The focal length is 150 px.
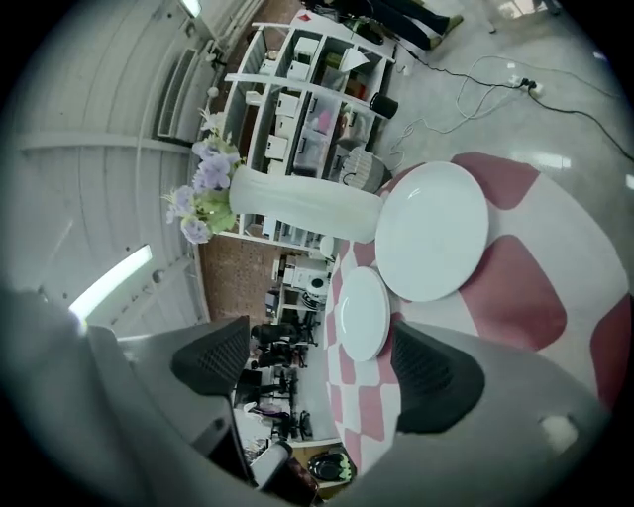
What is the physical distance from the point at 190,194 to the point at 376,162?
4.342 ft

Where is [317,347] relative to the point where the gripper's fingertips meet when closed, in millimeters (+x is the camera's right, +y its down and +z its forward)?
(2, 1672, 2246)

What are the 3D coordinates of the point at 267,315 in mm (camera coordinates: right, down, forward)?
(-1168, 1568, 3256)

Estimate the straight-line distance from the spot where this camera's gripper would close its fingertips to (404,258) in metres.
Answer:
0.123

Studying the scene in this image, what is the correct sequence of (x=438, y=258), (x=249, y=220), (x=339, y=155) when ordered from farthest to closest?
(x=249, y=220) → (x=339, y=155) → (x=438, y=258)

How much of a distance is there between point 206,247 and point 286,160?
2210 mm

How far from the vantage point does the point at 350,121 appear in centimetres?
127.2

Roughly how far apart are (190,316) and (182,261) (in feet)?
5.021

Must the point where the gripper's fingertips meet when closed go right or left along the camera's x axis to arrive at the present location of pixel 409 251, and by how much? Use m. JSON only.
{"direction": "right", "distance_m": 0.109}

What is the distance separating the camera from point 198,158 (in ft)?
5.939

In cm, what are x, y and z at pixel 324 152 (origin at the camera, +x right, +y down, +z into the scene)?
(7.4, -107.9, 150.5)

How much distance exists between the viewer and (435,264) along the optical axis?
0.116 m

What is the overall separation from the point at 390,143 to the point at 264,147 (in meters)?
1.665

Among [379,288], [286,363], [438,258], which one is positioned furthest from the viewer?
[286,363]

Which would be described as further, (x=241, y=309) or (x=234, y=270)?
(x=241, y=309)

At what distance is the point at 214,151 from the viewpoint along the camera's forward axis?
17.8 cm

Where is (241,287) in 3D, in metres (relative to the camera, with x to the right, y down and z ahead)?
(-1.606, 0.820, 2.901)

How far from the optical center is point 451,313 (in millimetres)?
96

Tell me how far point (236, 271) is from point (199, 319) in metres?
2.149

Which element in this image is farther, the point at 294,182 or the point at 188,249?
the point at 188,249

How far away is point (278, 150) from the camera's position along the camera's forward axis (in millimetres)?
1483

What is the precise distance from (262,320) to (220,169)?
386.4 centimetres

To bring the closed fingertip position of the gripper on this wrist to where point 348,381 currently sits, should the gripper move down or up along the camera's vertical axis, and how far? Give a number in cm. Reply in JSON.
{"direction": "down", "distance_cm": 19.2}

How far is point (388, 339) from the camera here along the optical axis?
6.45 inches

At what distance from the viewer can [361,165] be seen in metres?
1.062

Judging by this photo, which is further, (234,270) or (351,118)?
(234,270)

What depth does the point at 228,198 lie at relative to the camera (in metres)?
0.188
